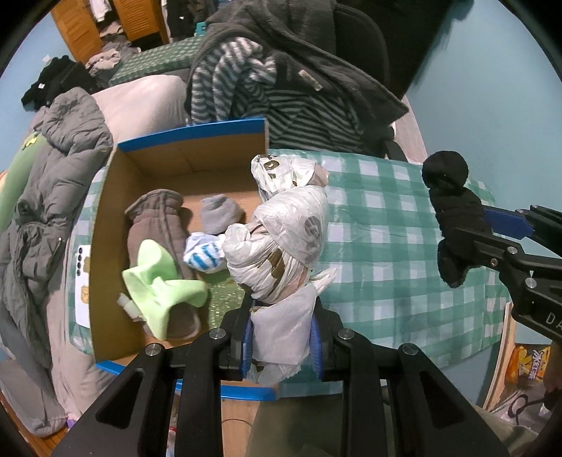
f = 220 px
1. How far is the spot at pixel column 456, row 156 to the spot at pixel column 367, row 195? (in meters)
0.232 metres
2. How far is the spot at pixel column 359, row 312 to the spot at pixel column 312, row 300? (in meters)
0.228 metres
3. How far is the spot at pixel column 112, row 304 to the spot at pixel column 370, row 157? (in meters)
0.475 metres
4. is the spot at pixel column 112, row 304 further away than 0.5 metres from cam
no
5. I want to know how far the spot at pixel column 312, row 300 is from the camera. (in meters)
0.097 metres
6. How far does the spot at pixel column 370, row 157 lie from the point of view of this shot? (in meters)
0.351 metres
